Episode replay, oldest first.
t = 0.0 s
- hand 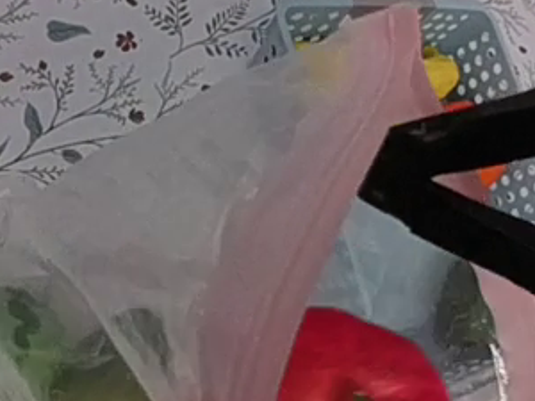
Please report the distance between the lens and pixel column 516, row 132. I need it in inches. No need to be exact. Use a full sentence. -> The range from the camera to pixel column 516, row 132 is 5 in.
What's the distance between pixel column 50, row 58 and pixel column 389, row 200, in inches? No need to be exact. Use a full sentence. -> The vector from pixel column 50, row 58 to pixel column 389, row 200 has a length of 14 in.
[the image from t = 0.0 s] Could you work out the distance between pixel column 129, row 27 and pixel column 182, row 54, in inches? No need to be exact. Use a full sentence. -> The estimated distance from pixel column 182, row 54 to pixel column 129, row 27 is 2 in.
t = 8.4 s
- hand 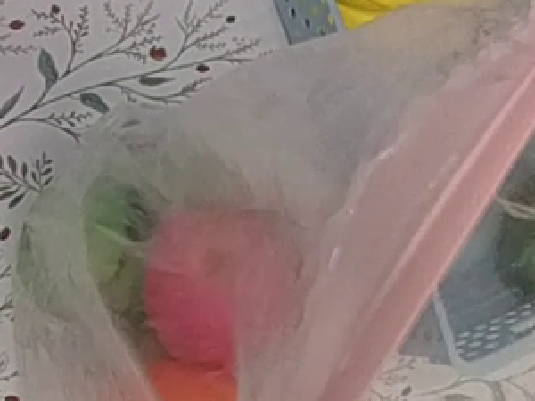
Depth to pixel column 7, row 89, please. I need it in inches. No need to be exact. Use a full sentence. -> The distance between the lens and pixel column 7, row 89 is 14 in.
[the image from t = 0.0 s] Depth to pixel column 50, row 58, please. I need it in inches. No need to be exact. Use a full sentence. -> Seen from the camera, pixel column 50, row 58 lies at a depth of 16 in.
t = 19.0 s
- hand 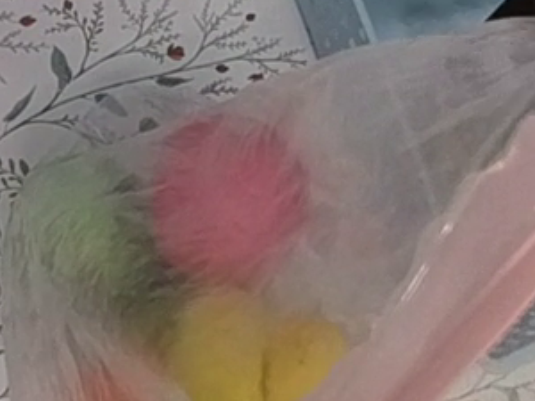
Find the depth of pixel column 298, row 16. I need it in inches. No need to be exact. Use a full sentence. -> From the lens, pixel column 298, row 16 is about 16 in away.
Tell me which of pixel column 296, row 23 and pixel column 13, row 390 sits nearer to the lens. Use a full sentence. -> Pixel column 296, row 23 and pixel column 13, row 390 differ in depth, and the closer of them is pixel column 13, row 390.
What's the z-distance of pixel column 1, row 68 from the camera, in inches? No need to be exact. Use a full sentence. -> Seen from the camera, pixel column 1, row 68 lies at a depth of 13 in.
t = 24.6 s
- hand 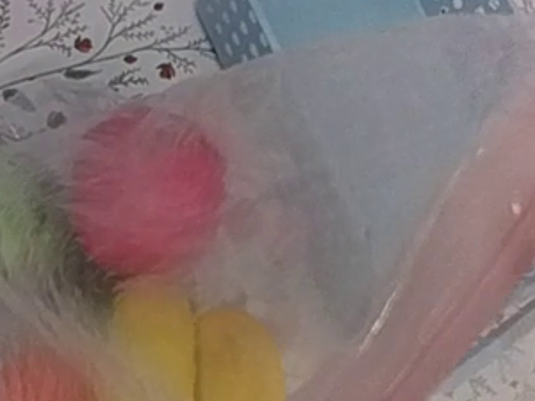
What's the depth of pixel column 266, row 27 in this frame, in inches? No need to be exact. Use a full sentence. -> The distance between the lens and pixel column 266, row 27 is 13 in.
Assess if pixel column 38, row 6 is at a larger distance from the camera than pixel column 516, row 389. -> No.
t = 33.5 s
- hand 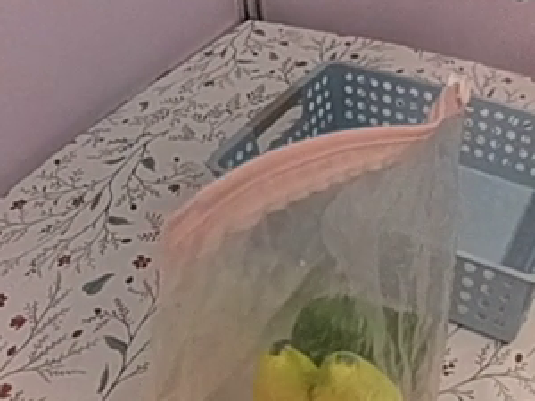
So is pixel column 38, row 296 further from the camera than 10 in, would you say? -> Yes.
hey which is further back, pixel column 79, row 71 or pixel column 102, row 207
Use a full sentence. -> Comparing how far pixel column 79, row 71 and pixel column 102, row 207 are from the camera, the farther is pixel column 79, row 71.
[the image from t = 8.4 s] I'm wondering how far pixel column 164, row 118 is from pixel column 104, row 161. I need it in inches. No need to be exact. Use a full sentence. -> The straight-line distance between pixel column 104, row 161 and pixel column 164, row 118 is 2 in.
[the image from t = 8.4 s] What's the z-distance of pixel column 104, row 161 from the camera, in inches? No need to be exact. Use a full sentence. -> Pixel column 104, row 161 has a depth from the camera of 14 in.
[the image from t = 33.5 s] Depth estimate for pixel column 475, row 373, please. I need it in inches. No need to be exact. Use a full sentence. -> From the lens, pixel column 475, row 373 is about 16 in away.
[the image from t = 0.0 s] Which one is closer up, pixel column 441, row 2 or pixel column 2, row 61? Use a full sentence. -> Of pixel column 441, row 2 and pixel column 2, row 61, nearest the camera position is pixel column 2, row 61.
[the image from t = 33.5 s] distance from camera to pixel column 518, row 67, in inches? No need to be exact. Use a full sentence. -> By my estimate, pixel column 518, row 67 is 31 in from the camera.
